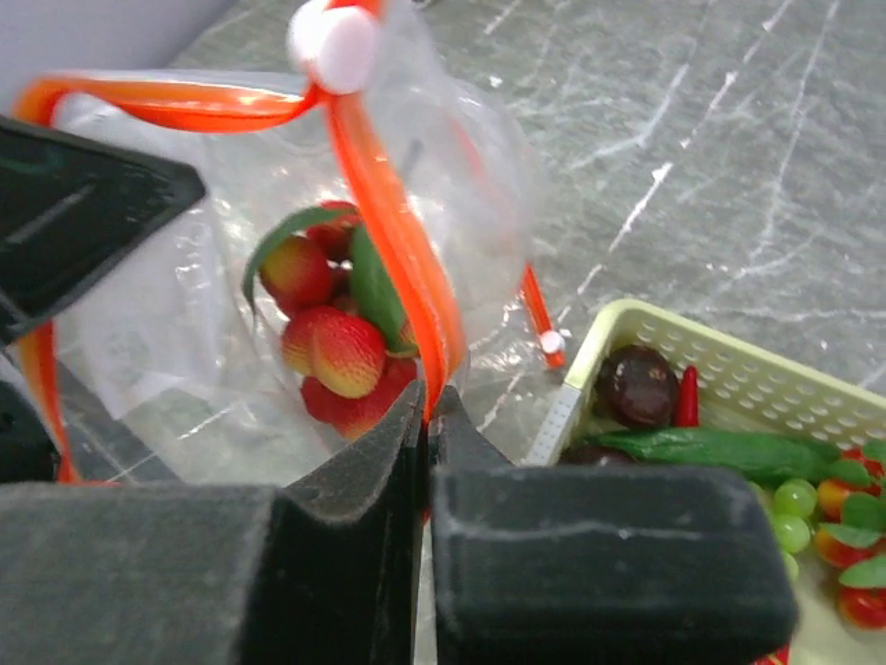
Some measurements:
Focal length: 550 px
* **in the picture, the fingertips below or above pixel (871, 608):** Above.
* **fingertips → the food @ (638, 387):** 209 mm.
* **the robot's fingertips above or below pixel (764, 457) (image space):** Above.
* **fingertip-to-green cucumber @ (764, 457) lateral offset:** 186 mm right.
